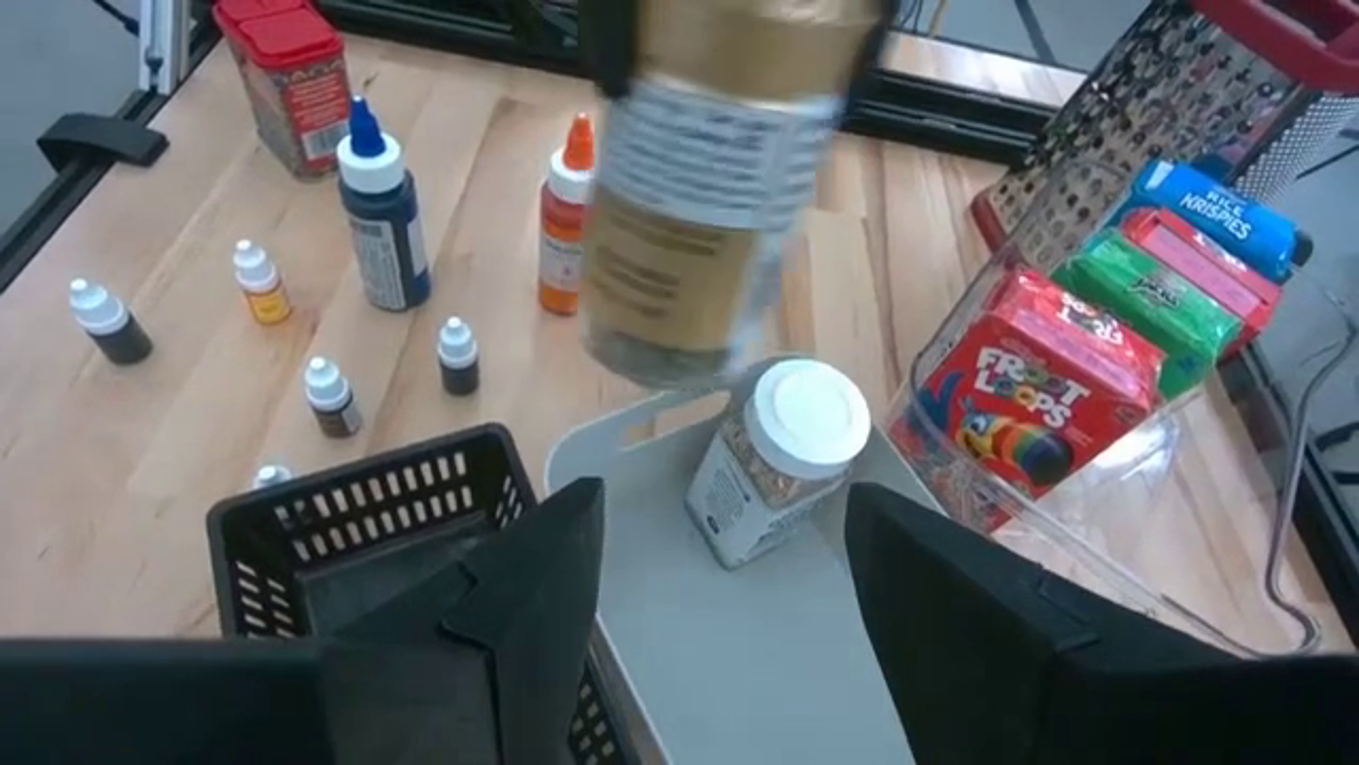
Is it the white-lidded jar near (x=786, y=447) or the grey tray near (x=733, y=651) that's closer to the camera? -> The white-lidded jar.
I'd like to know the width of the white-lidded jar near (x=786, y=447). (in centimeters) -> 4.9 cm.
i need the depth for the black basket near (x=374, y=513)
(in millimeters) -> 285 mm.
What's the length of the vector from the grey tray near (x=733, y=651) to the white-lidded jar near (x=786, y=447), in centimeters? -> 11.5 cm.
